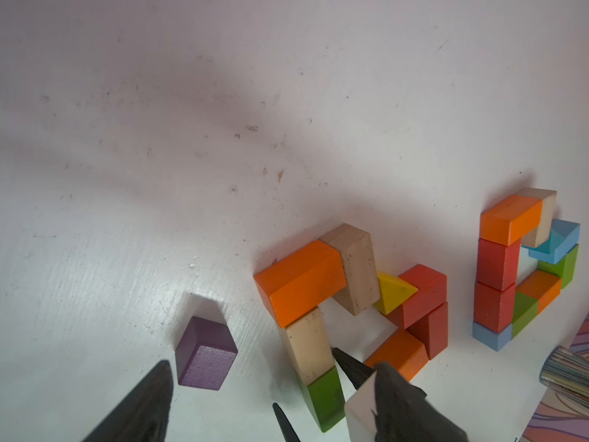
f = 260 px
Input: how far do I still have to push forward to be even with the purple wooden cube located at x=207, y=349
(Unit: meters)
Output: 0.050m
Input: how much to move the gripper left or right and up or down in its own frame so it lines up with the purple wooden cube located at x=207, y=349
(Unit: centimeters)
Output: left 3.8cm / down 4.8cm
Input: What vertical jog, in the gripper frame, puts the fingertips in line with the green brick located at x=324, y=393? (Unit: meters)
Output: down 0.126m
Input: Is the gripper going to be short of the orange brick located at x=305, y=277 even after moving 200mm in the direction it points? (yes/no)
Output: no
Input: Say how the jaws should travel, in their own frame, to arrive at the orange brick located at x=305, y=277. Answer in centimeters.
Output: right 2.5cm / down 2.0cm / forward 8.3cm
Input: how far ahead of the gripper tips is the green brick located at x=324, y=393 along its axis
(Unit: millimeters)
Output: 74mm
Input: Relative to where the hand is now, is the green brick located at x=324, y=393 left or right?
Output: right
